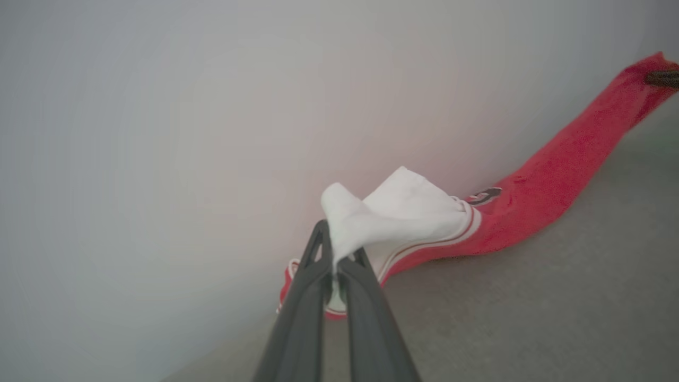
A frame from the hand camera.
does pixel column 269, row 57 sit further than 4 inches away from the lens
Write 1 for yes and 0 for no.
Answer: 1
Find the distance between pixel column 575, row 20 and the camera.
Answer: ~11.2 inches
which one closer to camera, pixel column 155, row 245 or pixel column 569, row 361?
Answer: Pixel column 569, row 361
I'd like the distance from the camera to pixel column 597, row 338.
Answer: ~6.5 inches
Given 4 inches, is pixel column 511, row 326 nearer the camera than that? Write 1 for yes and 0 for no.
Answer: 0
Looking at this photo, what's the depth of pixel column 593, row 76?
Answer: ~13.3 inches
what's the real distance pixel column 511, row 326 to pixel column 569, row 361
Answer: ~1.5 inches
